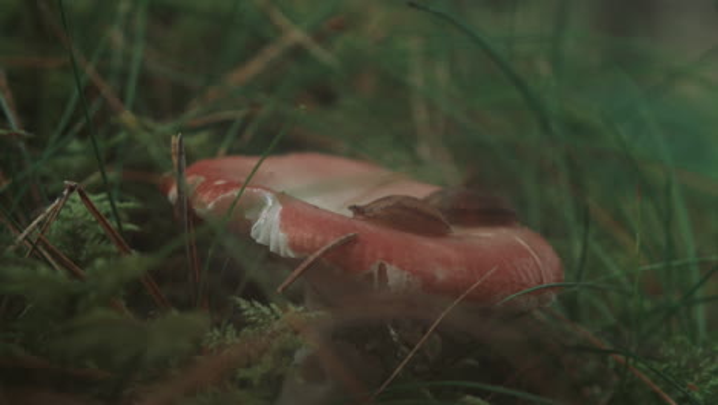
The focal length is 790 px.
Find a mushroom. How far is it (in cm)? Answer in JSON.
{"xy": [378, 224], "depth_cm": 16.8}
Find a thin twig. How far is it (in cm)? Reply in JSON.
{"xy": [186, 217], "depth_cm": 17.4}
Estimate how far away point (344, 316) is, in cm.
17.0
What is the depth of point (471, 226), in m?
0.193
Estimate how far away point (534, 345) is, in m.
0.209
